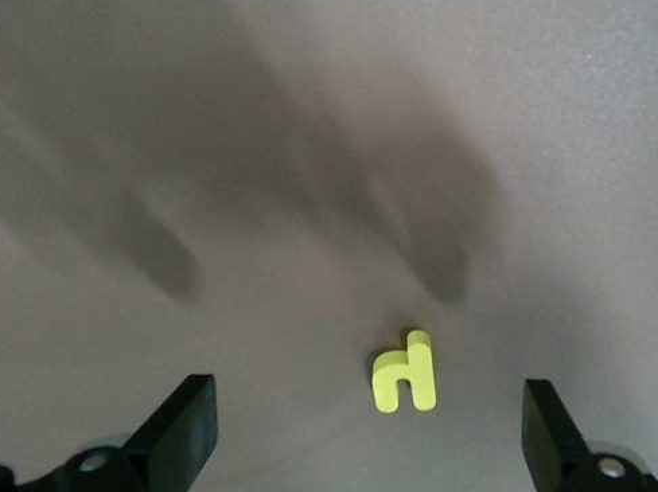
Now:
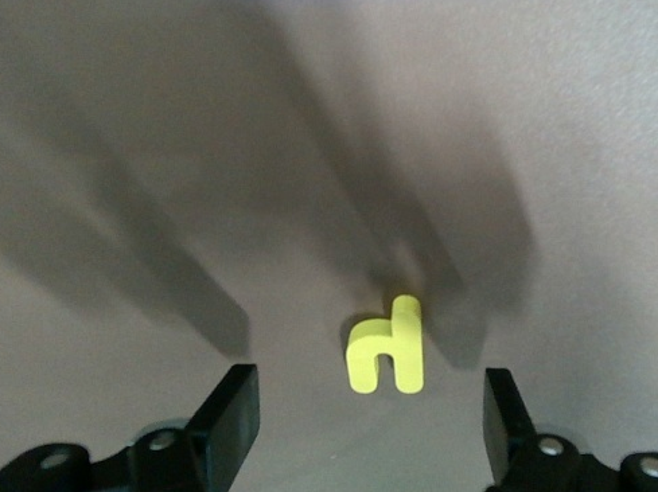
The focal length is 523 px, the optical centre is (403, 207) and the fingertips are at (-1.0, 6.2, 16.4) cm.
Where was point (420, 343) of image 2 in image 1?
[432, 368]
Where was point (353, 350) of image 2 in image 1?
[377, 377]
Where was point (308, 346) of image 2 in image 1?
[336, 371]
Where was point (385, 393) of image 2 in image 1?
[405, 411]
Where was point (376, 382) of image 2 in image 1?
[397, 402]
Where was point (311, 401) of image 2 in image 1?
[343, 421]
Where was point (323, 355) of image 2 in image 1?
[350, 380]
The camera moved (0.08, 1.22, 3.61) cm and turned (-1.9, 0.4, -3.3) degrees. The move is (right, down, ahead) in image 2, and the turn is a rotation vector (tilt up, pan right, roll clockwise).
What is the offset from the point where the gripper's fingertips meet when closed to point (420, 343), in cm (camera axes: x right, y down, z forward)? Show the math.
Same point in image 1: (432, 368)
Lens distortion: small
Corrected for the turn = (432, 368) rotated by (1.9, -0.4, 3.3) degrees = (419, 350)
Shift in y = 350 − 343 = 7 px, too small to triangulate
Estimated depth ≈ 15.2 cm
Right of the camera = (x − centre x) × depth / focal length = (420 − 403) × 15.2 / 523 = 0.5 cm
Down from the camera = (y − centre y) × depth / focal length = (343 − 207) × 15.2 / 523 = 4.0 cm
Offset = (right, down, depth) − fingertips = (0.5, 4.0, 15.2) − (-1.0, 6.2, 16.4) = (1.5, -2.2, -1.2) cm
Between the fingers? no
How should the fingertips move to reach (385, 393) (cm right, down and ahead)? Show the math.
Same point in image 1: (405, 411)
Lens distortion: small
Corrected for the turn = (405, 411) rotated by (1.9, -0.4, 3.3) degrees = (390, 391)
Shift in x = 390 − 385 = 5 px, too small to triangulate
Estimated depth ≈ 17.4 cm
Right of the camera = (x − centre x) × depth / focal length = (385 − 403) × 17.4 / 523 = -0.6 cm
Down from the camera = (y − centre y) × depth / focal length = (393 − 207) × 17.4 / 523 = 6.2 cm
Offset = (right, down, depth) − fingertips = (-0.6, 6.2, 17.4) − (-1.0, 6.2, 16.4) = (0.4, 0.0, 1.0) cm
Between the fingers? maybe
